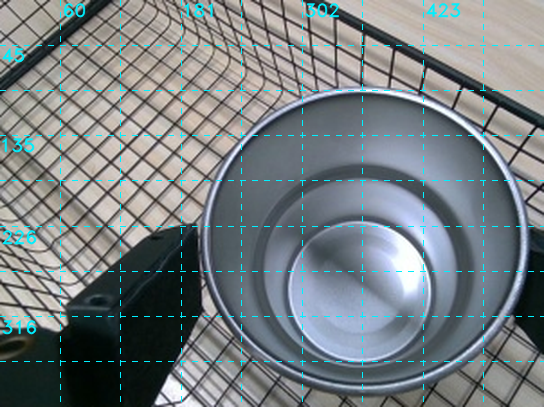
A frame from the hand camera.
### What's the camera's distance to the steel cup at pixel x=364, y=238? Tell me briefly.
That's 4.8 inches.

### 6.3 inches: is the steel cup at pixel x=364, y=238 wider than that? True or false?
false

